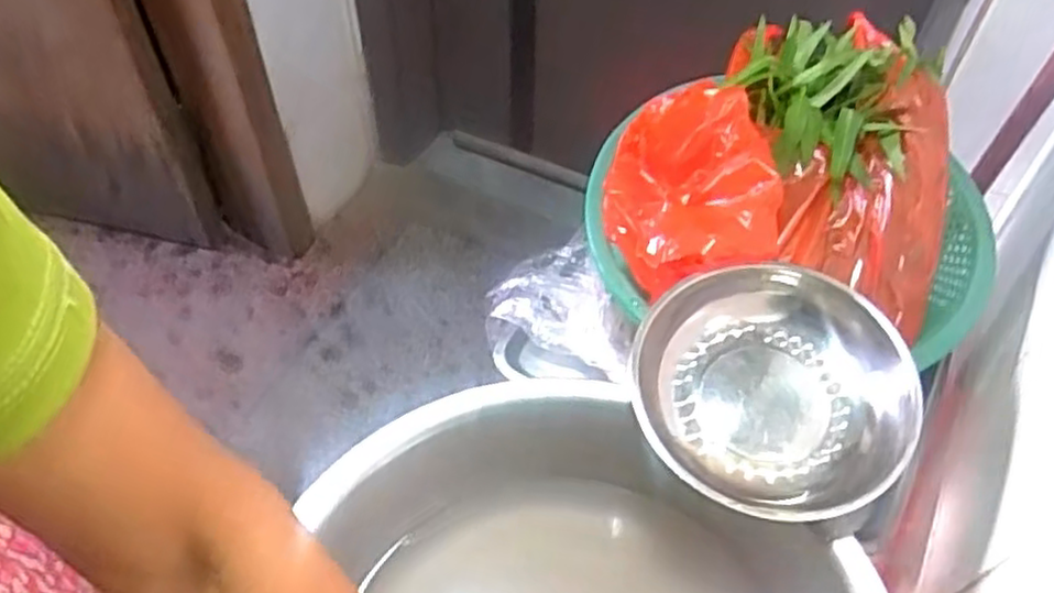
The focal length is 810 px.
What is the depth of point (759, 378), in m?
0.56
